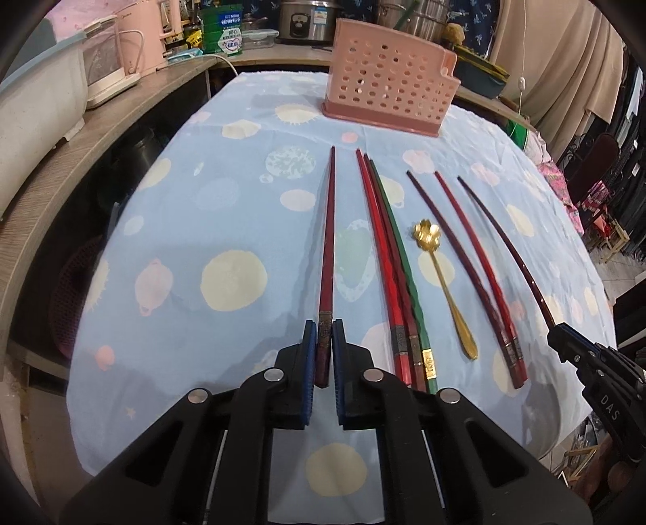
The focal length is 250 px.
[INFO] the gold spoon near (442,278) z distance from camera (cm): 18
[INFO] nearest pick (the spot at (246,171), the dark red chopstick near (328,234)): dark red chopstick near (328,234)
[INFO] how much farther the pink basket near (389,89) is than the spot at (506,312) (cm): 10
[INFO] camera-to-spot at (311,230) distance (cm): 19
